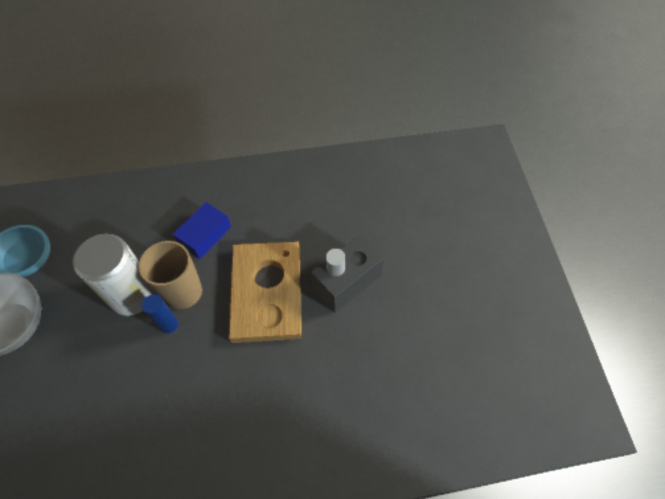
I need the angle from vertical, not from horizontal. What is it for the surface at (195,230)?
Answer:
90 degrees.
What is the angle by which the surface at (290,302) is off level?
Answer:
0 degrees.
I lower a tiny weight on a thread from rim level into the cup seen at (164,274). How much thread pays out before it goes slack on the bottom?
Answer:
8.4 cm.
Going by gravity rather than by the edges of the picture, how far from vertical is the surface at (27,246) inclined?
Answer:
89 degrees.
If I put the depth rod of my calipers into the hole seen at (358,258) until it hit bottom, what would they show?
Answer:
0.6 cm.
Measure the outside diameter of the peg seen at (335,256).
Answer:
2.5 cm.
